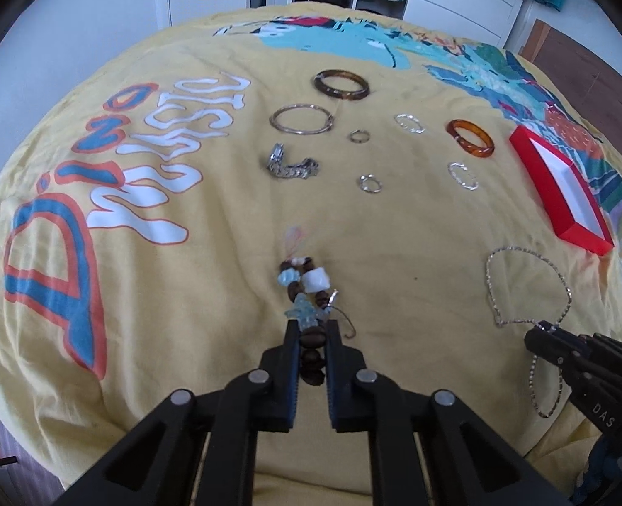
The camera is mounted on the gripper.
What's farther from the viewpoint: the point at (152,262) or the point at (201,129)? the point at (201,129)
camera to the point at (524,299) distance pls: 16.6 cm
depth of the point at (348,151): 22.5 cm
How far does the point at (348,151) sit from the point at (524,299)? 21.5 cm
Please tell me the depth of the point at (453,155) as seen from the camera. 24.9 cm
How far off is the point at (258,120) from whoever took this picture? 23.7 cm
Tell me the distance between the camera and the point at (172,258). 14.4 cm
